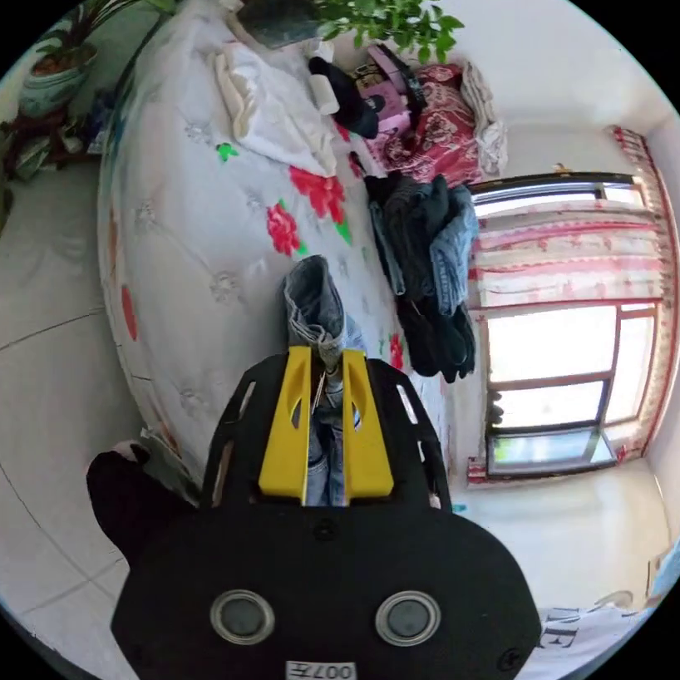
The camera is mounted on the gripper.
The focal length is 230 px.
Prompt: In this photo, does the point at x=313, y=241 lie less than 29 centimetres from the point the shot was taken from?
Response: No

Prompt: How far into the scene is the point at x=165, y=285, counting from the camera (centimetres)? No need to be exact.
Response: 24

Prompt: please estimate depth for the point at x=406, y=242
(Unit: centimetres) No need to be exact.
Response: 83

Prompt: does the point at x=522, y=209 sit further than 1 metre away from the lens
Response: Yes

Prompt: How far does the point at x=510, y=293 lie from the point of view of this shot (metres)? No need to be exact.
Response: 2.15

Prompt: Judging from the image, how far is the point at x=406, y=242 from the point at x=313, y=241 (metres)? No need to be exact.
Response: 0.48

